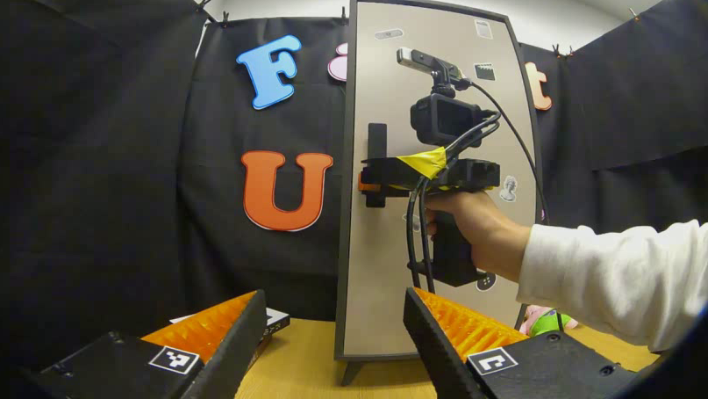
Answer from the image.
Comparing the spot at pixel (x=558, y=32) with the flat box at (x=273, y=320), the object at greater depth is the spot at pixel (x=558, y=32).
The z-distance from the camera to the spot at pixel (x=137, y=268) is 64 centimetres.
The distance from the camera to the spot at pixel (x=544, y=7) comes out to 126 centimetres.
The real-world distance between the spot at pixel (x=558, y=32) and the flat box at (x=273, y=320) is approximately 242 centimetres.
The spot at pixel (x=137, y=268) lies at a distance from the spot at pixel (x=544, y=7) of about 291 centimetres.
